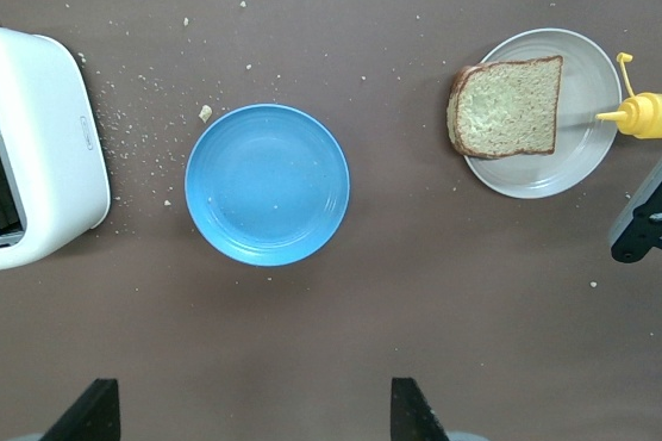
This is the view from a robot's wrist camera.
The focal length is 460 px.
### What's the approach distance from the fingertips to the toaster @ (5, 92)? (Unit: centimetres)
24.1cm forward.

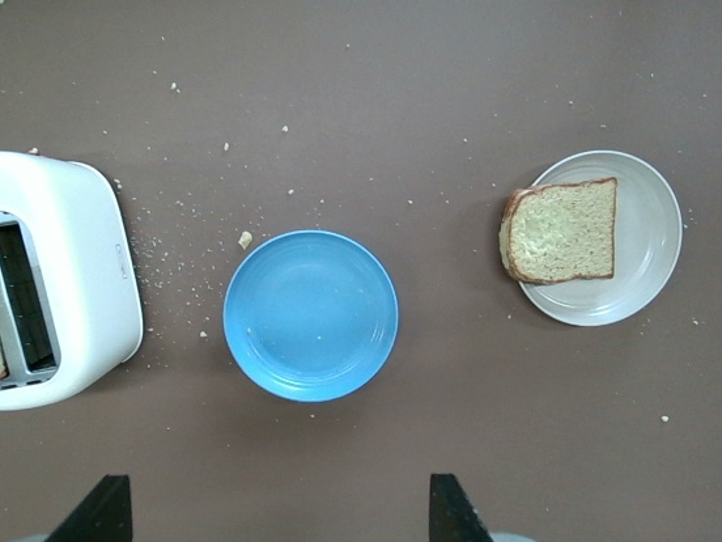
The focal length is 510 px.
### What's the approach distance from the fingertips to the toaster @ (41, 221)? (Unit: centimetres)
26.2cm forward.

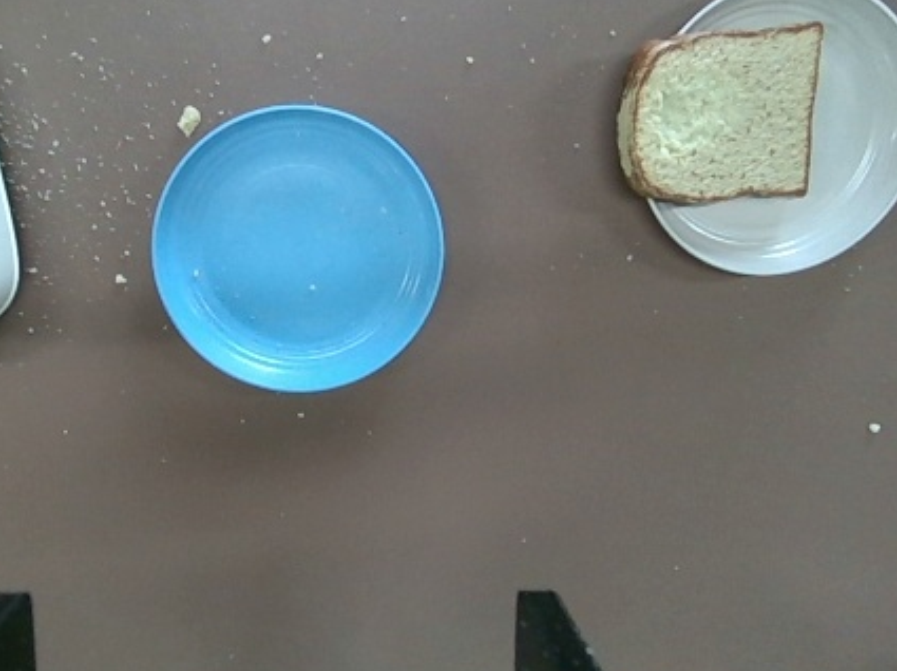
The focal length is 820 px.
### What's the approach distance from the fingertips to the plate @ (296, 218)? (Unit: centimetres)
41.4cm forward.

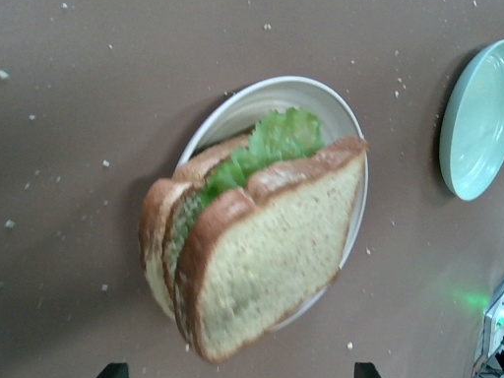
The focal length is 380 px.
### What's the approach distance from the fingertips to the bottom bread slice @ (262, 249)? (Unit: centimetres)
3.9cm forward.

